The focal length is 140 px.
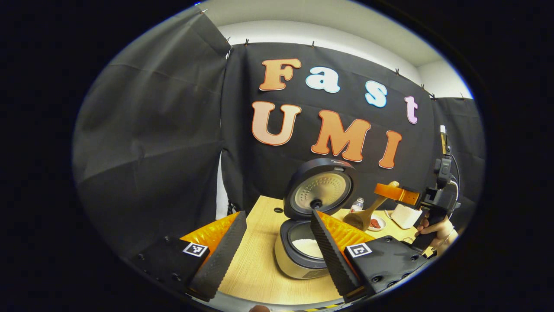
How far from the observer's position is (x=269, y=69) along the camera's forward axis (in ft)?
2.61

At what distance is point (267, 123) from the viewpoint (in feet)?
2.92

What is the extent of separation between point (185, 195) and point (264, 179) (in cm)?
56.7

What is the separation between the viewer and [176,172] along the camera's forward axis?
574 mm

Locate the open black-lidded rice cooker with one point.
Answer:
(303,247)

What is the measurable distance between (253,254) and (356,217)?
395mm

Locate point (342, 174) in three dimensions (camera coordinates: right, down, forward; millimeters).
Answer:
(189, 53, 361)

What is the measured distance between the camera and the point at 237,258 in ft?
1.17

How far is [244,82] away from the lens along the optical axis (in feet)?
2.88

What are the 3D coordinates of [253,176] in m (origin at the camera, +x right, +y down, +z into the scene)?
(-0.173, 0.159, 1.047)

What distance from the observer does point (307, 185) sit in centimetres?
37.3

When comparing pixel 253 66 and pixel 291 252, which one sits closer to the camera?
pixel 291 252

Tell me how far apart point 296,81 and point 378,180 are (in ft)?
3.29

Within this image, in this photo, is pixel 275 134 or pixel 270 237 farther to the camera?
pixel 275 134

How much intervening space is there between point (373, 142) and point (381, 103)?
0.34 m

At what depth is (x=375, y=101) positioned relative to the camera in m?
0.72

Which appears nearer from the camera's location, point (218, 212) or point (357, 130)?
point (357, 130)

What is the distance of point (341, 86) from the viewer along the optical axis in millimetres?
749
